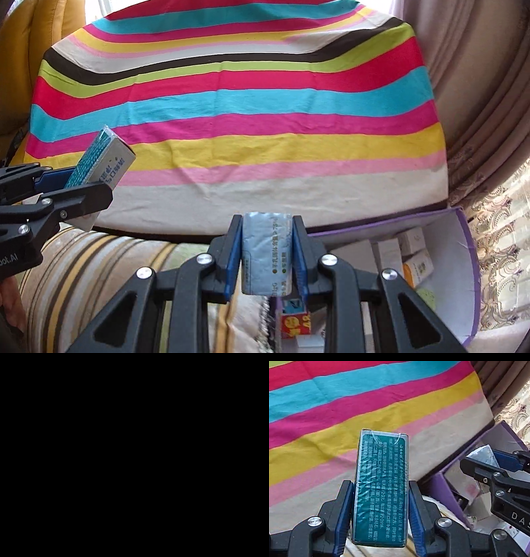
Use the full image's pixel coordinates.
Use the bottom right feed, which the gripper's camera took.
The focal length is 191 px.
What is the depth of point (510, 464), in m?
0.164
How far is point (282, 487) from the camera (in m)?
0.191
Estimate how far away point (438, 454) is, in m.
0.287
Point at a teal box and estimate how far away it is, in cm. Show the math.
Pixel: (380, 487)
Endpoints: (355, 487), (408, 490)
Apparent size = sqrt((408 - 355)^2 + (490 - 487)^2) = 53 px
Real size: about 3.0 cm
Depth = focal length * real size / apparent size = 191 * 3.0 / 53 = 10.8 cm
